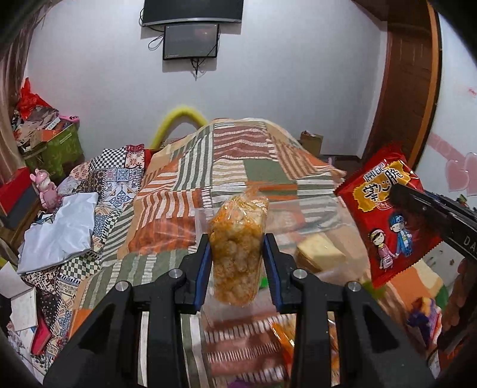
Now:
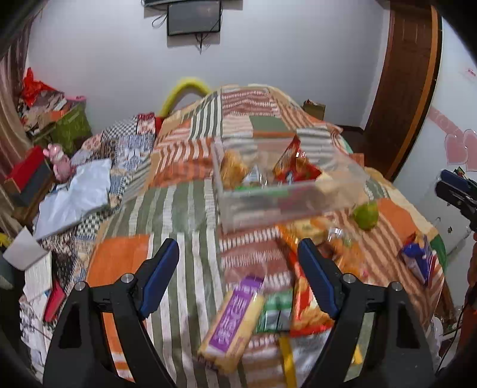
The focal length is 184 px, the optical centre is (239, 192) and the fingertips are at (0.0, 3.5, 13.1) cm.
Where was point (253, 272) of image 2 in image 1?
[243, 368]
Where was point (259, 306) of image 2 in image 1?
out of view
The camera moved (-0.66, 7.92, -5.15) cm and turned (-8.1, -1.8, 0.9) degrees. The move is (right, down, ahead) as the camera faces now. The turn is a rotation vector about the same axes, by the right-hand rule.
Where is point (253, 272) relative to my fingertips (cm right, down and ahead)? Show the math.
In image 1: (243, 368)
Lens distortion: too large to triangulate
Estimated depth ≈ 21.7 cm
Right of the camera ≈ 1.8 cm
Down from the camera ≈ 10.2 cm
Offset = (right, down, depth) − fingertips = (1.8, 10.2, 21.7) − (0.0, 3.5, 13.1) = (1.8, 6.7, 8.6) cm
Between the fingers? no
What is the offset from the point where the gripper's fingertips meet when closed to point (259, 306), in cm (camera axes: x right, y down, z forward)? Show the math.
In image 1: out of view, so can't triangulate
Estimated depth ≈ 15.9 cm
Right of the camera ≈ 2.0 cm
Down from the camera ≈ 11.5 cm
Offset = (right, down, depth) − fingertips = (2.0, 11.5, 15.9) − (0.0, 3.5, 13.1) = (2.0, 8.0, 2.8) cm
Between the fingers? no
